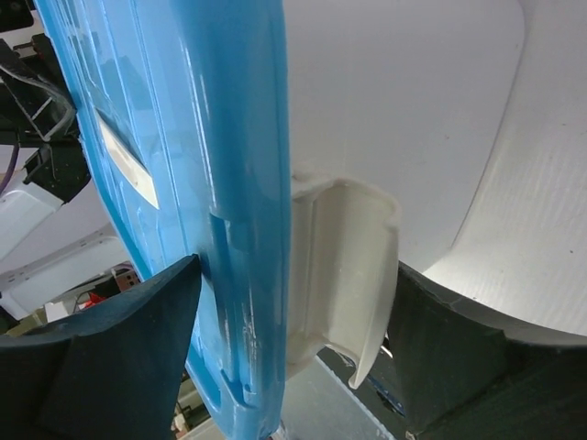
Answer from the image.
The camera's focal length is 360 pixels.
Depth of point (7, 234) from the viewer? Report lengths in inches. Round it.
18 inches
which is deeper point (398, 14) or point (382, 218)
point (398, 14)
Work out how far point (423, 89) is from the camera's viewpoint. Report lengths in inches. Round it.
9 inches
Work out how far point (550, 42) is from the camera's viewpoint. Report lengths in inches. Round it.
7 inches
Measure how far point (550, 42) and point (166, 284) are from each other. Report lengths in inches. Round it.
8 inches
